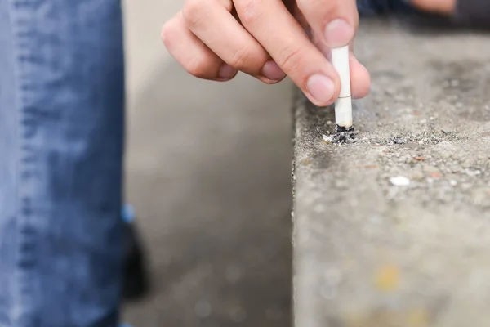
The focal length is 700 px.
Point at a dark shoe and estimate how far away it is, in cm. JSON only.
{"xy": [134, 261], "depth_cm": 64.7}
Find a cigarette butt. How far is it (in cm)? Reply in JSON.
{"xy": [345, 87], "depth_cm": 34.6}
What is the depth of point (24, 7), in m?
0.401
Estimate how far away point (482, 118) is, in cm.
37.5
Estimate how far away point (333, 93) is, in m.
0.345
